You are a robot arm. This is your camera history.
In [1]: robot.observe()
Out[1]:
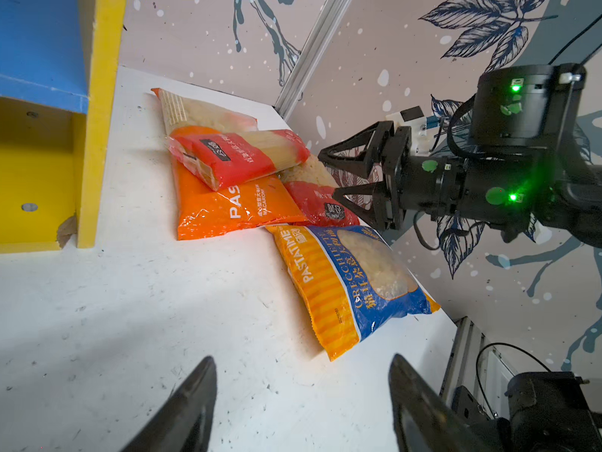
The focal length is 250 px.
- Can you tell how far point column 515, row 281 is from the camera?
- 51.9 centimeters
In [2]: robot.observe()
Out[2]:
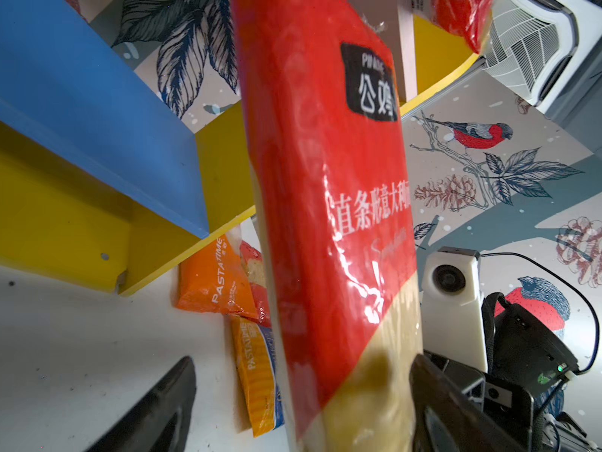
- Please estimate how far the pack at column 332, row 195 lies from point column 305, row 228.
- 1.3 centimeters
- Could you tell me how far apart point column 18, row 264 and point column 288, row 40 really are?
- 32.0 centimeters
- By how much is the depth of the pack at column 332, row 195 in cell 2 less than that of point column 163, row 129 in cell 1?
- 32.5 centimeters
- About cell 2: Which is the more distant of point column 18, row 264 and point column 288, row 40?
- Point column 18, row 264
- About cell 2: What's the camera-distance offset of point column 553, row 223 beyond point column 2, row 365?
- 45.2 centimeters
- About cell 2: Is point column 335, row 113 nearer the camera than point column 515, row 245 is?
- Yes
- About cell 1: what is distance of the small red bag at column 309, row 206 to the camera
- 42.2 centimeters
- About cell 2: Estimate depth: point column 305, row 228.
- 7.4 centimeters
